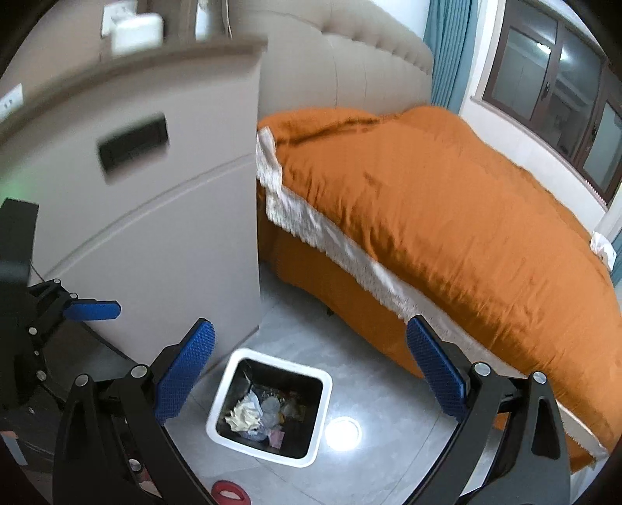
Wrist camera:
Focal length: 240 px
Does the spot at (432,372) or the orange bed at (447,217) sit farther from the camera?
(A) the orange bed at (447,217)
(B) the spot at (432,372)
A

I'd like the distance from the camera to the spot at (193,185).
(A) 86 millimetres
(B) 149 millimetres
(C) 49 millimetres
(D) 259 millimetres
D

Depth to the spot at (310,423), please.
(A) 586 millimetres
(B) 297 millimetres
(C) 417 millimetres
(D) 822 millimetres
C

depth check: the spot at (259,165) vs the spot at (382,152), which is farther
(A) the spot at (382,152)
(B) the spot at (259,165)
A

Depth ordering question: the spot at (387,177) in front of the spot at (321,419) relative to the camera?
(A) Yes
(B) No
B

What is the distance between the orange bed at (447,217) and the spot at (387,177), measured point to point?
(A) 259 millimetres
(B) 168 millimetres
B

